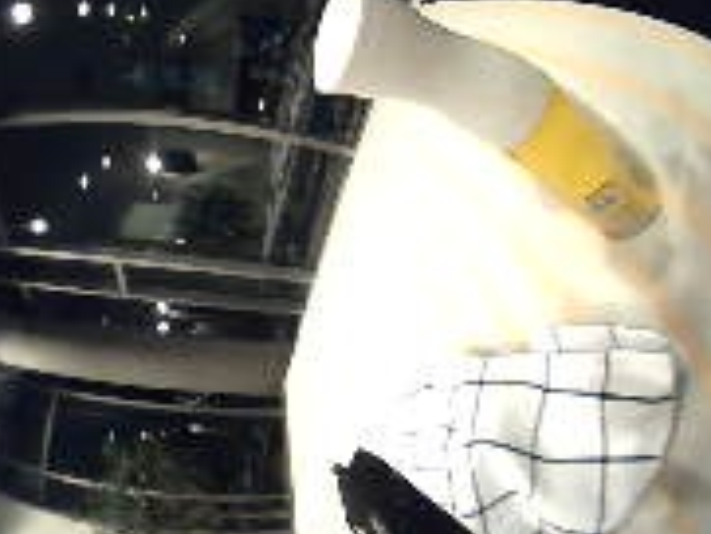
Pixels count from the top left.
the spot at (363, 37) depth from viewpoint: 92 mm
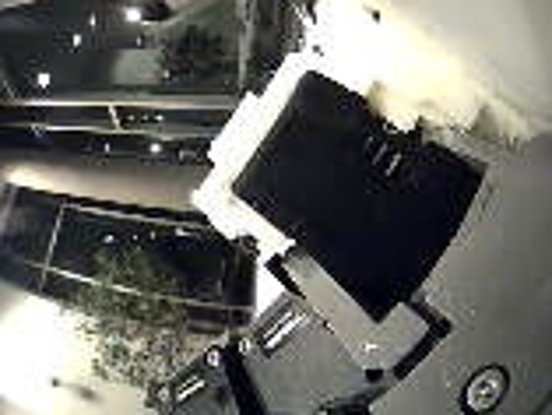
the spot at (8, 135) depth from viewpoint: 2289 mm
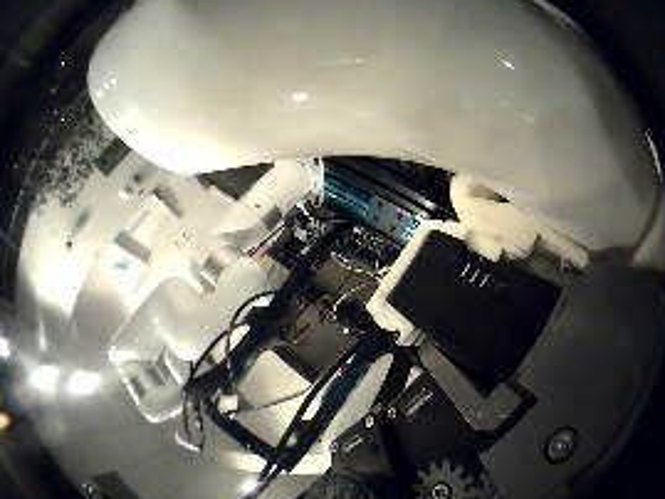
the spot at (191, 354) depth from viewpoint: 203 mm
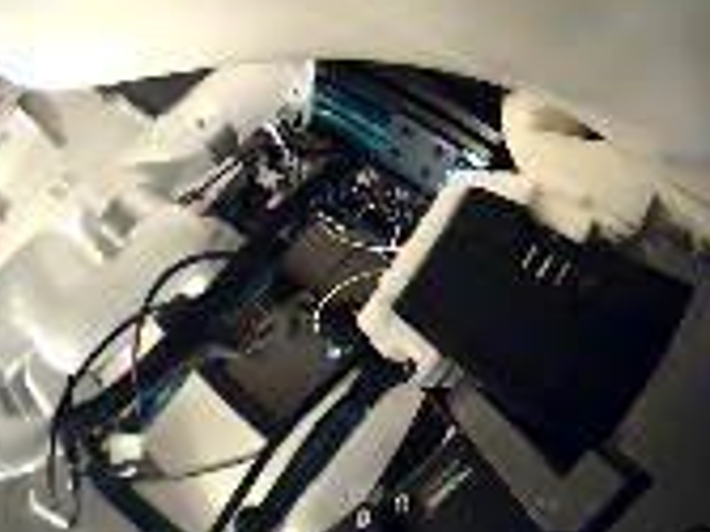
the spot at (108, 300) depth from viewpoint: 224 mm
